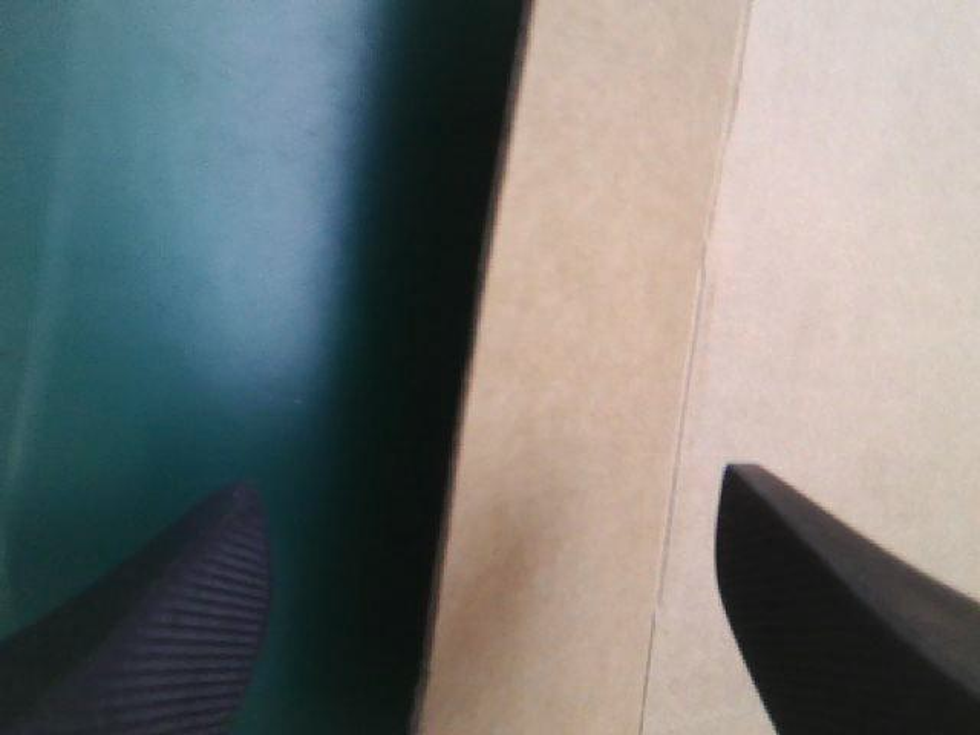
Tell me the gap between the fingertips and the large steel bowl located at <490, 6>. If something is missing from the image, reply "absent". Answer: absent
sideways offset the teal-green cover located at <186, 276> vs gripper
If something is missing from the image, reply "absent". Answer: 0.06 m to the left
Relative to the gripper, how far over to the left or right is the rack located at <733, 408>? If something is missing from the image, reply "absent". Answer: absent
